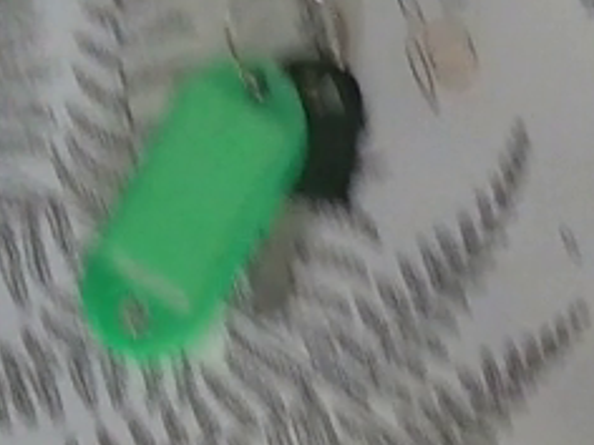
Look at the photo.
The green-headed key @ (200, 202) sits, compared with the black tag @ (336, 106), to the left in the photo.
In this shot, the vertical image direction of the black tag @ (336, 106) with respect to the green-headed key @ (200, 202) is up.
